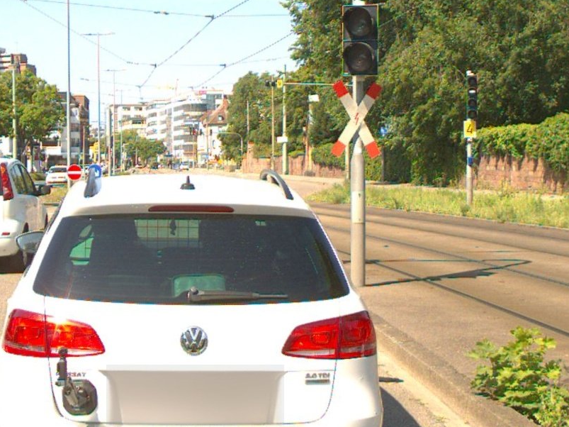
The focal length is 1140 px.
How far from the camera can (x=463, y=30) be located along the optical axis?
5068cm

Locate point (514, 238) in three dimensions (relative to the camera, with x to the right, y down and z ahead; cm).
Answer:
(404, 41, 2079)

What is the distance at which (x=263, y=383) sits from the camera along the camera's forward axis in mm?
4550

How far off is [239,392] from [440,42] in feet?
159

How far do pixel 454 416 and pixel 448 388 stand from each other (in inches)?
25.0

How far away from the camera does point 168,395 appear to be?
456cm

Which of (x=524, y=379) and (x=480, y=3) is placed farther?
(x=480, y=3)

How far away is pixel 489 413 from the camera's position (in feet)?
22.8

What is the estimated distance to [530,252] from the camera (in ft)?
56.9

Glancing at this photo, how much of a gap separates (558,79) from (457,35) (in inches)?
187

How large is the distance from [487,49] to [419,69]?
3162 mm

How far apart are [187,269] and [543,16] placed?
4757cm

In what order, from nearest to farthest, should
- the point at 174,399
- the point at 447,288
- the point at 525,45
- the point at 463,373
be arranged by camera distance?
the point at 174,399
the point at 463,373
the point at 447,288
the point at 525,45

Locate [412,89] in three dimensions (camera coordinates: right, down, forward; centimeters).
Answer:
(584, -548, 5331)

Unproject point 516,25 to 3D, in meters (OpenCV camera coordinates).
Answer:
(10.12, -7.84, 51.01)

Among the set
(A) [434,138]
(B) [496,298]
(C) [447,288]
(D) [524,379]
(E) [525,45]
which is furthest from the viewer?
(A) [434,138]

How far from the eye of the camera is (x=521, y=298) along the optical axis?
11693 mm

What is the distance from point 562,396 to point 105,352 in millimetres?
3283

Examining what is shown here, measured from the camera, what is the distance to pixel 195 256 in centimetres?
449

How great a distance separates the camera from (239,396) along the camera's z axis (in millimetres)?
4564

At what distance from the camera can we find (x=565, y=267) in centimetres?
1496

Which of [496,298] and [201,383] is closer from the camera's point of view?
[201,383]

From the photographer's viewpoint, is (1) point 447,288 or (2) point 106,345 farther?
(1) point 447,288
